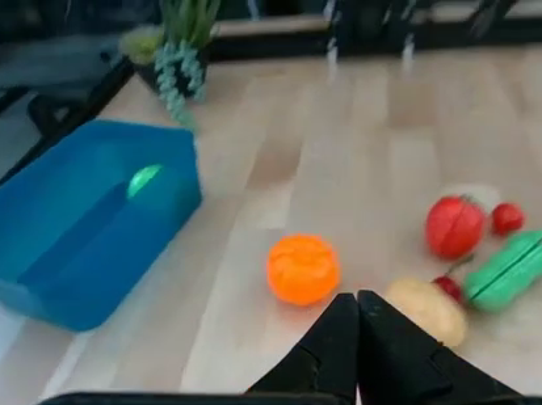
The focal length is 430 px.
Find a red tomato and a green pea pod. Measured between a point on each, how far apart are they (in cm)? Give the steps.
Red tomato: pixel (456, 222), depth ~ 30.7 cm
Green pea pod: pixel (522, 262), depth ~ 28.4 cm
Difference in the image plane ~ 4.7 cm
Depth difference = 30.7 - 28.4 = 2.3 cm
Distance = sqrt(difference in the image plane**2 + depth difference**2) = sqrt(4.7**2 + 2.3**2) = 5.2 cm
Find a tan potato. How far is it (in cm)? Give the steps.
Position in the image: (414, 295)
Opposite edges: (395, 281), (465, 336)
Apparent span = sqrt((465 - 395)**2 + (336 - 281)**2) = 89 px
True span ~ 5.4 cm
Depth = focal length * true span / apparent span = 430 * 5.4 / 89 = 26.1 cm
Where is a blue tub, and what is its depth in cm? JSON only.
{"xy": [55, 244], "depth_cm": 38.9}
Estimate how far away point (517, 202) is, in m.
0.366
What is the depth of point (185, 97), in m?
0.553
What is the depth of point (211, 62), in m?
0.650
